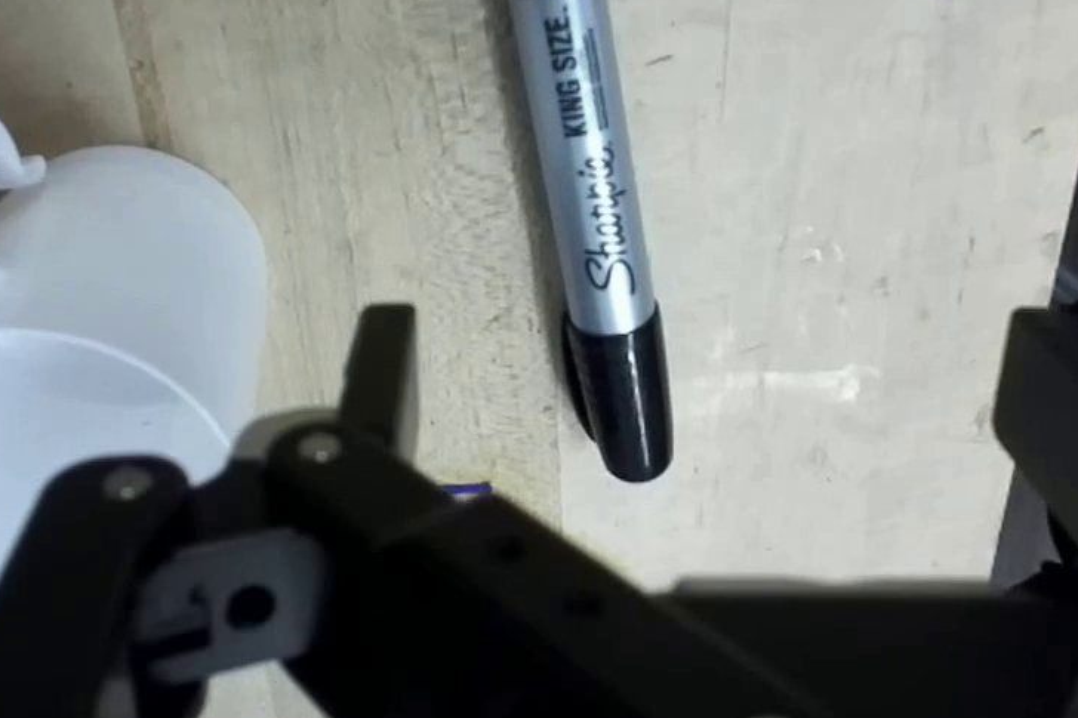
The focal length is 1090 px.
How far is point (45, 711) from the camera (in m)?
0.080
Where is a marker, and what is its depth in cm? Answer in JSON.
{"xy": [596, 173], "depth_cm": 24.2}
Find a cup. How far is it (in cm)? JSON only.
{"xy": [147, 245], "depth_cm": 21.2}
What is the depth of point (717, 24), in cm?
25.0
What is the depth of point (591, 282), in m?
0.255
